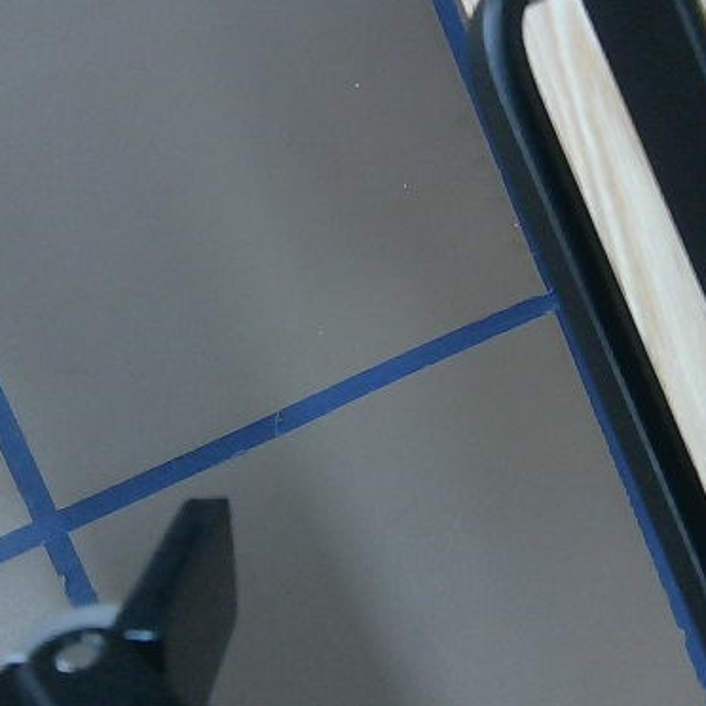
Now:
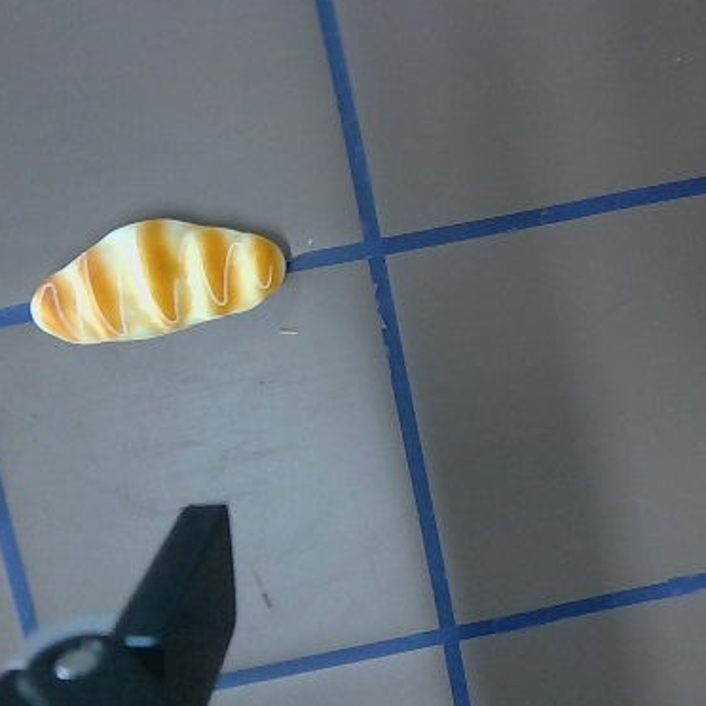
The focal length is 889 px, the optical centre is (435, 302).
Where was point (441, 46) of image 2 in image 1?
[82, 234]
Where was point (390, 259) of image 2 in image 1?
[76, 534]
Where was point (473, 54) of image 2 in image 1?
[130, 235]
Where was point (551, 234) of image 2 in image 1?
[294, 445]
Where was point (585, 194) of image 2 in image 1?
[327, 382]
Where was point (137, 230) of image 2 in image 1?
out of view
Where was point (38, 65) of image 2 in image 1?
out of view
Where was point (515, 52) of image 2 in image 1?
[187, 220]
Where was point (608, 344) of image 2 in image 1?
[404, 566]
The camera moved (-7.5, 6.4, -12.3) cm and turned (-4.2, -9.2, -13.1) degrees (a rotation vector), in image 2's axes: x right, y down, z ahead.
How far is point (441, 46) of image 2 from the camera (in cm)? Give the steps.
Same point in image 1: (82, 234)
Lens distortion: small
Corrected for the turn = (82, 234) rotated by (4.2, 9.2, 13.1) degrees = (265, 113)
Parallax in x = 265 - 441 = -176 px
Pixels from centre = 265 - 435 = -170 px
Depth = (focal length * move right - pixels from centre * move ahead) / parallax = (889 * (-7.5) - (-170) * (-12.3)) / (-176) = (-6667.5 - 2091) / (-176) = -8758.5 / (-176) = 49.8 cm
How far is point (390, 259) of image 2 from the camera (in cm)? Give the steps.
Same point in image 1: (76, 534)
Lens distortion: small
Corrected for the turn = (76, 534) rotated by (4.2, 9.2, 13.1) degrees = (203, 390)
Parallax in x = 203 - 390 = -187 px
Pixels from centre = 203 - 435 = -232 px
Depth = (focal length * move right - pixels from centre * move ahead) / parallax = (889 * (-7.5) - (-232) * (-12.3)) / (-187) = (-6667.5 - 2853.6) / (-187) = -9521.1 / (-187) = 50.9 cm
